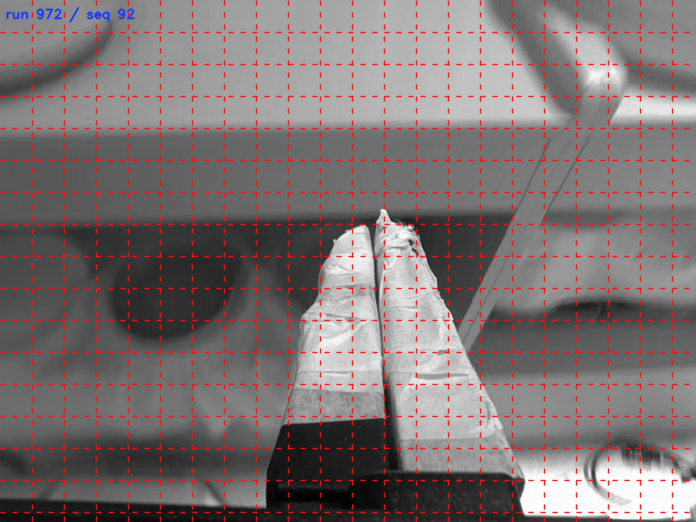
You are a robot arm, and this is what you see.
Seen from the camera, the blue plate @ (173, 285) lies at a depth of 724mm.
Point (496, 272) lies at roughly 495mm from the camera.
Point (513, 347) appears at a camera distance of 763mm.
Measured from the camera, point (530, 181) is 385mm away.
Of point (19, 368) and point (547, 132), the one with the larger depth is point (19, 368).
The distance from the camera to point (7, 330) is 684mm.
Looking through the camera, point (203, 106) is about 321mm away.
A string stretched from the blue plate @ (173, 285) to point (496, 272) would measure 487mm.
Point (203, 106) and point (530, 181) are 260mm apart.
